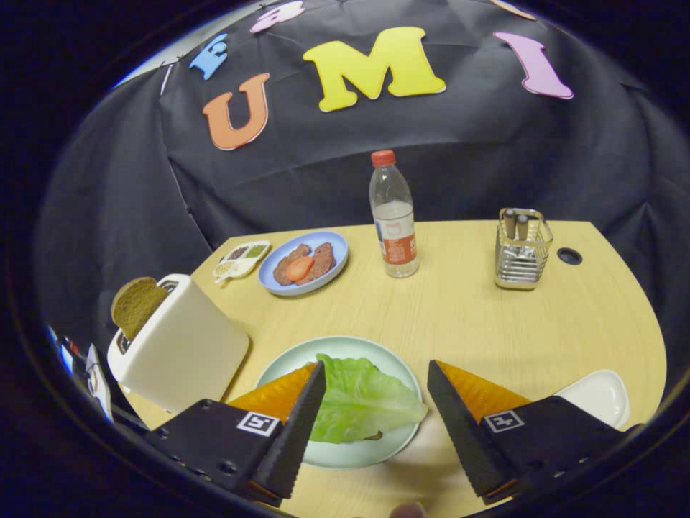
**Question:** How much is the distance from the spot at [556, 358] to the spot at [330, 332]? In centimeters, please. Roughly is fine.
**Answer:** Estimated: 34 cm.

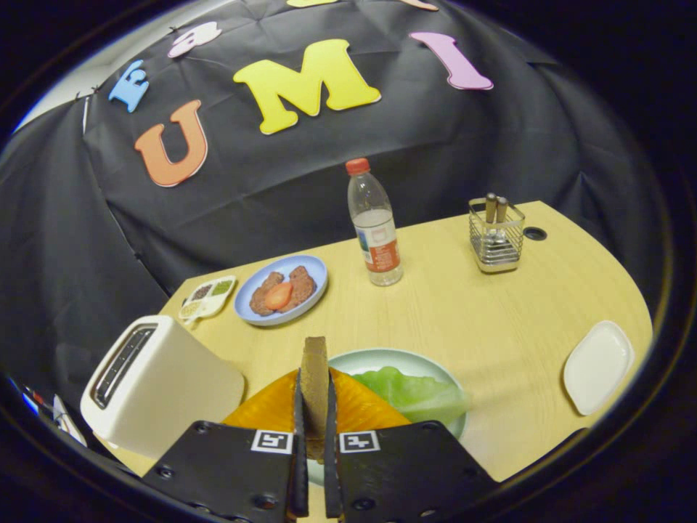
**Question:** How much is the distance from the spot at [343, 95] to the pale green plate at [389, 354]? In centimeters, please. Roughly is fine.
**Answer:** Estimated: 70 cm.

